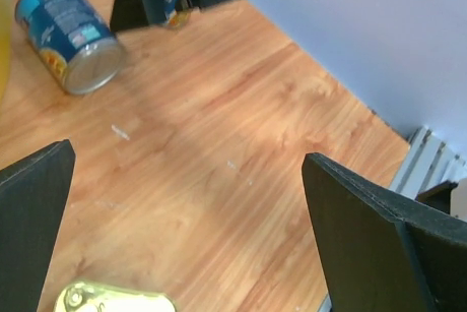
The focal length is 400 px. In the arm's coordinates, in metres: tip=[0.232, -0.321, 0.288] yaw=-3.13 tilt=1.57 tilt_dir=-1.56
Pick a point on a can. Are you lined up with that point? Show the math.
Can: at (73, 41)
Spot straight below the gripper: (95, 301)
Offset right in the picture ≈ -0.070 m
Offset up in the picture ≈ 0.242 m
Picture right, in the arm's axes = (cos(yaw), sin(yaw)) = (cos(-3.13), sin(-3.13)) = (-1.000, -0.012)
Picture up, in the arm's axes = (-sin(yaw), cos(yaw)) = (0.012, -1.000)
Move = offset right · picture right + offset up · picture up = -0.070 · (-1.000, -0.012) + 0.242 · (0.012, -1.000) = (0.073, -0.241) m
New position = tip + move = (0.232, -0.321) + (0.073, -0.241) = (0.305, -0.562) m
Distance to move = √(0.073² + (-0.241)²) = 0.252 m
Lined up (within 0.02 m)? 0.252 ≥ 0.02, so no
